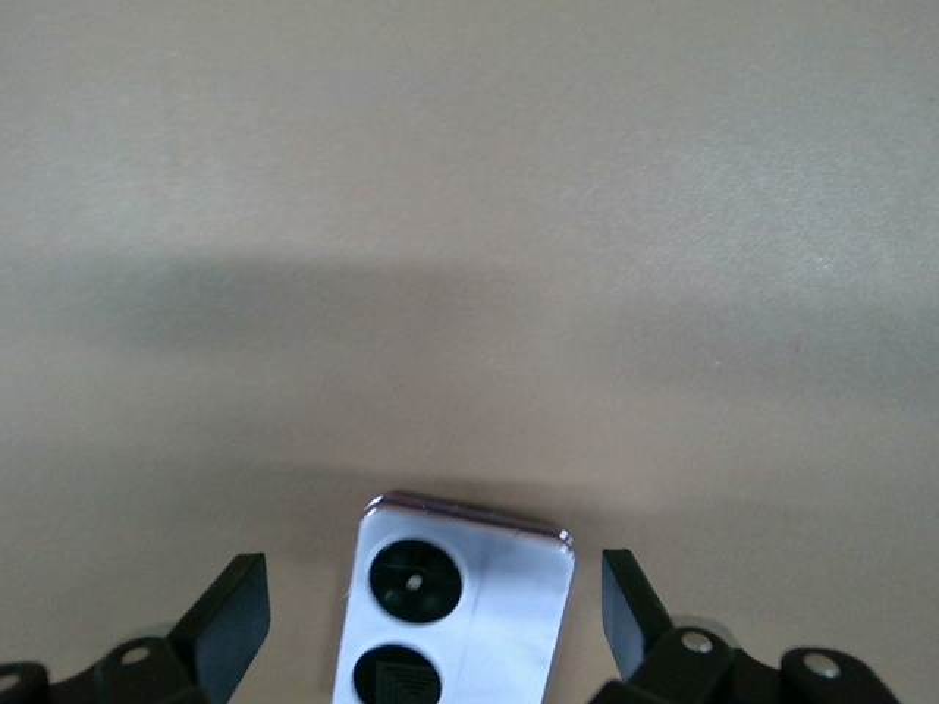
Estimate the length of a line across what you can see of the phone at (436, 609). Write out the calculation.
Actual span ≈ 7.1 cm
Endpoints: (349, 594), (558, 631)
Span in the image = √((558 - 349)² + (631 - 594)²) = 212 px
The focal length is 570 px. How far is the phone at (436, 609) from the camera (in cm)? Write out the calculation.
Depth = focal length · actual span / span in the image = 570 · 7.1 / 212 = 19.1 cm
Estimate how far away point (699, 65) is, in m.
0.17
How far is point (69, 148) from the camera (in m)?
0.19
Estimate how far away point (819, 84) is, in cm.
17.0
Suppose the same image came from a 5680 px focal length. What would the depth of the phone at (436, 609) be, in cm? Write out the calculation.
Depth = focal length · actual span / span in the image = 5680 · 7.1 / 212 = 190.2 cm
